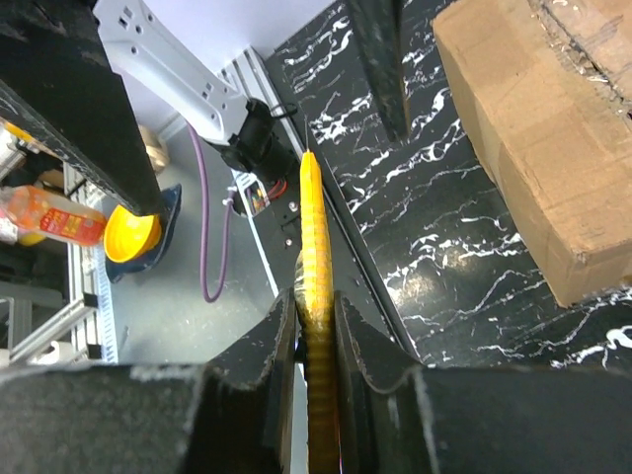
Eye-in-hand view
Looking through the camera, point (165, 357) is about 618 mm away.
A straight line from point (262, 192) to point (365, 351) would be 561 mm long.
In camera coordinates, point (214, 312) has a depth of 597 mm.
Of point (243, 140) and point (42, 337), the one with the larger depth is point (42, 337).
